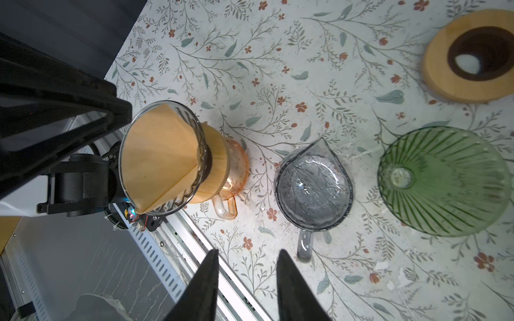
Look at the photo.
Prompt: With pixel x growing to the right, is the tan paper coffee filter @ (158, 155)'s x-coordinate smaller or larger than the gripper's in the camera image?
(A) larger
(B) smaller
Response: B

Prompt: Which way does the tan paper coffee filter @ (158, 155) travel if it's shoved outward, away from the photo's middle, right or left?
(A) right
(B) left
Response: B

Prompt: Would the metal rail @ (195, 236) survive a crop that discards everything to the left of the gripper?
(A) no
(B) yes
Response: A

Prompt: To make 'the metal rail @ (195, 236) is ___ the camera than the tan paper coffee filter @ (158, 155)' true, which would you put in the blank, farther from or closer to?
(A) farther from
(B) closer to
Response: A

